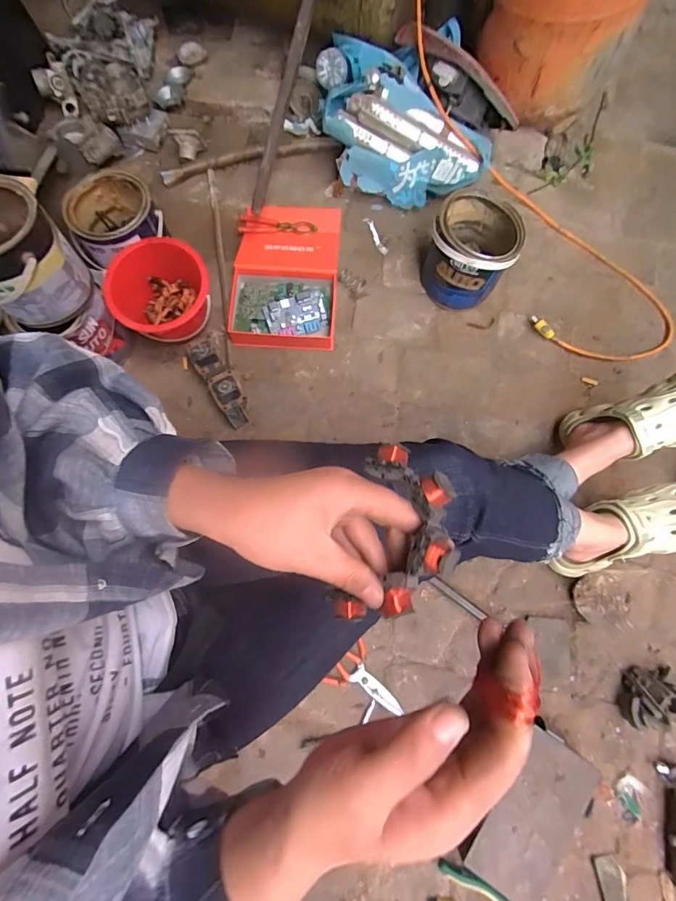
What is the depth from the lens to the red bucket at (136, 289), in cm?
82.8
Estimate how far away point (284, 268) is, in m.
0.884
